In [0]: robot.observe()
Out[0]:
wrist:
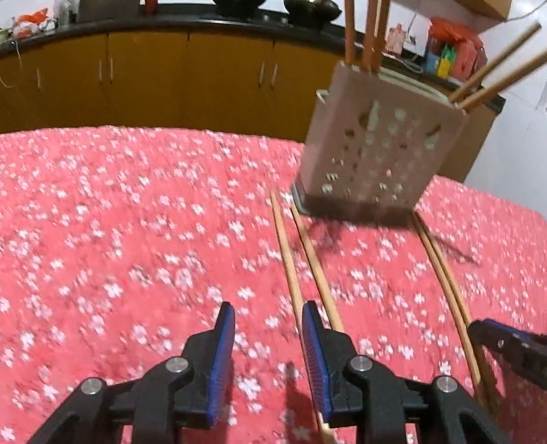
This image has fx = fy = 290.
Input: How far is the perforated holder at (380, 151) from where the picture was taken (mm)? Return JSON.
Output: {"value_mm": 230}
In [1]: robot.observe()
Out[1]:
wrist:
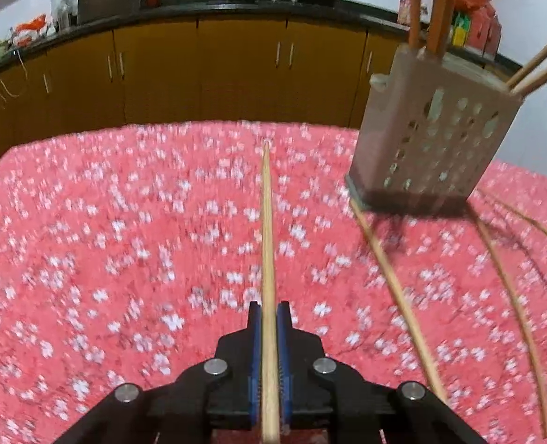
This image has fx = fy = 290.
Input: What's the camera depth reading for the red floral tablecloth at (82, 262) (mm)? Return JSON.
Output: {"value_mm": 177}
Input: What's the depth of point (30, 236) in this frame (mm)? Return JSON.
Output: {"value_mm": 187}
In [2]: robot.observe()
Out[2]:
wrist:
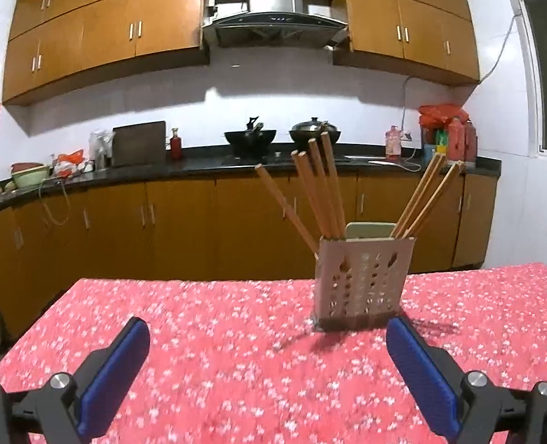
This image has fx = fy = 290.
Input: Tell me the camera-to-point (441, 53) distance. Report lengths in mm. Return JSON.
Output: {"value_mm": 1526}
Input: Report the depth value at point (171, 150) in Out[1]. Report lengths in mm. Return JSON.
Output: {"value_mm": 288}
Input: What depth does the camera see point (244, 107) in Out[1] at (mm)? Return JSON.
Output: {"value_mm": 1288}
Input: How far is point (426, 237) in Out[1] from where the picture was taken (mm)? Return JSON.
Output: {"value_mm": 229}
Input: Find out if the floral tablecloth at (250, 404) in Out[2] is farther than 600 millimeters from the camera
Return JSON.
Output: {"value": false}
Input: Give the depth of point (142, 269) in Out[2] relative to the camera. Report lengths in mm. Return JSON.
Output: {"value_mm": 1518}
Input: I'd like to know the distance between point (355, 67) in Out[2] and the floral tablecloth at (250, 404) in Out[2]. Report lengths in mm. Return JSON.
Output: {"value_mm": 2180}
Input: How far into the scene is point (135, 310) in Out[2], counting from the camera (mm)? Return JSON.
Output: {"value_mm": 426}
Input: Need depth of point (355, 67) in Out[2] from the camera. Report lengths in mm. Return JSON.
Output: {"value_mm": 1854}
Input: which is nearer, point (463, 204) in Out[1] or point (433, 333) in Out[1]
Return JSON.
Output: {"value": "point (433, 333) in Out[1]"}
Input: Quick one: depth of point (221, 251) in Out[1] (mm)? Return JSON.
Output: {"value_mm": 198}
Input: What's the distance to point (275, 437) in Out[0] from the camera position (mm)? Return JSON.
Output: {"value_mm": 120}
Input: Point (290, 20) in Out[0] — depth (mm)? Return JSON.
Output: {"value_mm": 1273}
